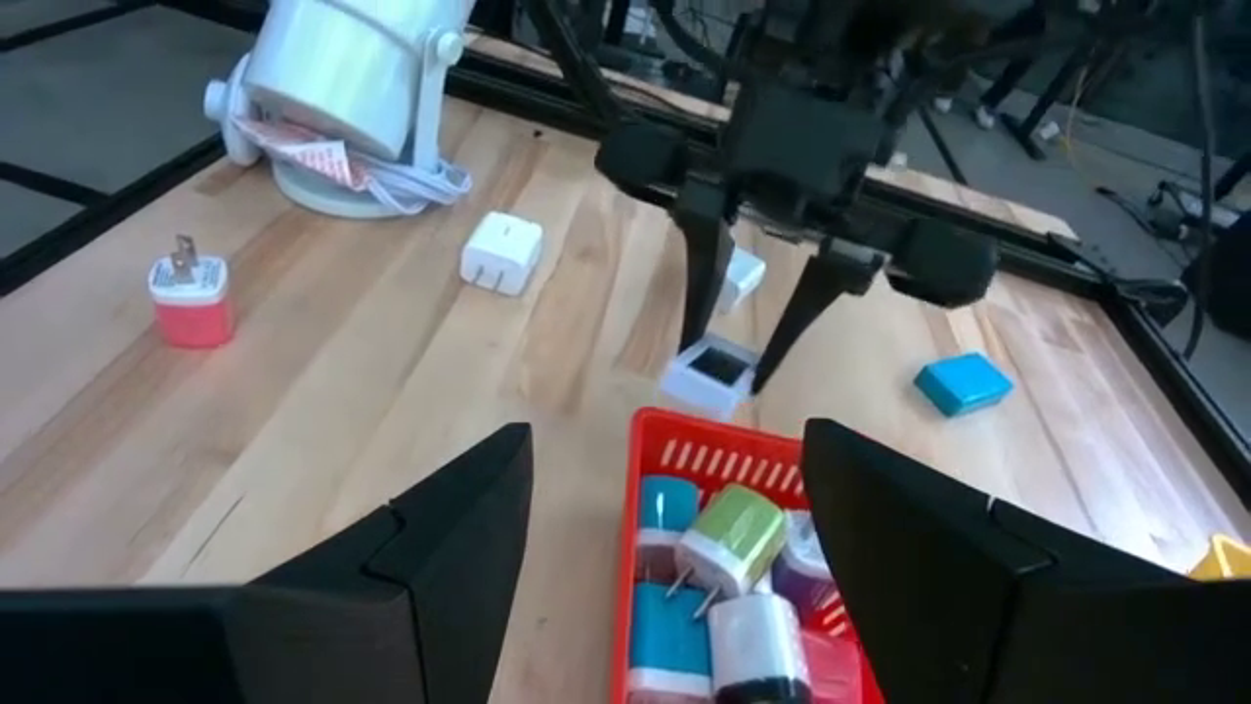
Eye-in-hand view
- width across the white charger located at (x=501, y=253): 4.3 centimeters
- measured depth of the white charger located at (x=501, y=253): 37.9 centimeters
